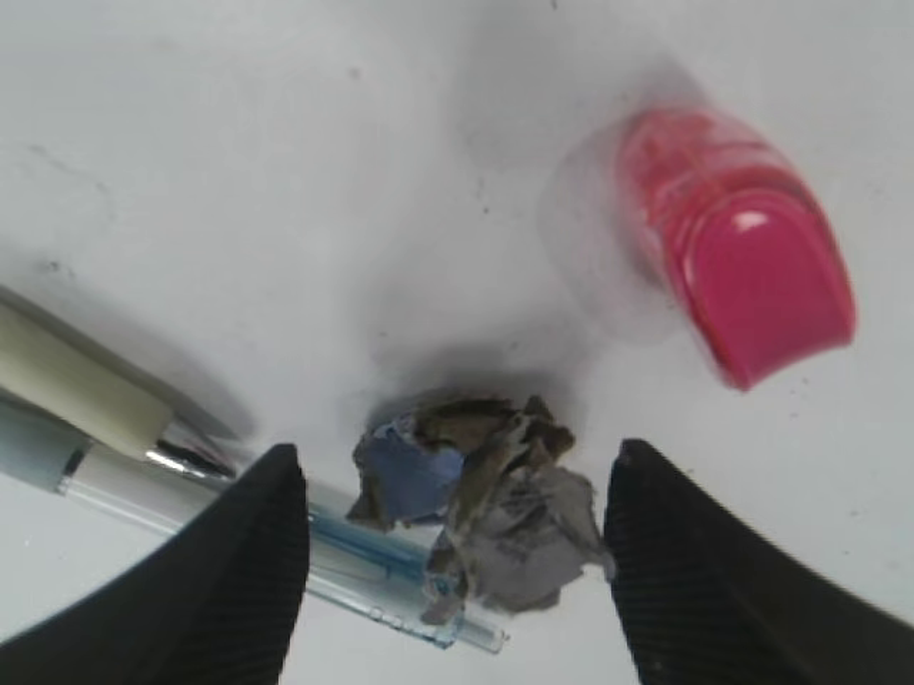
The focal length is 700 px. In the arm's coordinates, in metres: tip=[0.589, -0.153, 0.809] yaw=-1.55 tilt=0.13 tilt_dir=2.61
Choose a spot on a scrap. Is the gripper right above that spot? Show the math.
Scrap: at (477, 501)
Spot straight below the gripper: (453, 462)
Gap right in the image ≈ 0.004 m
Gap up in the image ≈ 0.002 m
Image right, in the arm's axes = (cos(yaw), sin(yaw)) = (cos(-1.55), sin(-1.55)) = (0.021, -1.000)
Image up, in the arm's axes = (-sin(yaw), cos(yaw)) = (1.000, 0.021)
Move = gap right × image right + gap up × image up = 0.004 × (0.021, -1.000) + 0.002 × (1.000, 0.021) = (0.002, -0.004) m
New position = tip + move = (0.589, -0.153) + (0.002, -0.004) = (0.591, -0.157) m
Length of the move = √(0.002² + (-0.004)²) = 0.004 m
Lined up (within 0.02 m)? 0.004 < 0.02, so yes
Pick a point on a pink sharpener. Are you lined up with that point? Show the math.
Pink sharpener: at (736, 264)
Spot straight below the gripper: (453, 462)
Gap right in the image ≈ 0.034 m
Gap up in the image ≈ 0.047 m
Image right, in the arm's axes = (cos(yaw), sin(yaw)) = (cos(-1.55), sin(-1.55)) = (0.021, -1.000)
Image up, in the arm's axes = (-sin(yaw), cos(yaw)) = (1.000, 0.021)
Move = gap right × image right + gap up × image up = 0.034 × (0.021, -1.000) + 0.047 × (1.000, 0.021) = (0.048, -0.033) m
New position = tip + move = (0.589, -0.153) + (0.048, -0.033) = (0.637, -0.186) m
Length of the move = √(0.048² + (-0.033)²) = 0.058 m
Lined up (within 0.02 m)? 0.058 ≥ 0.02, so no
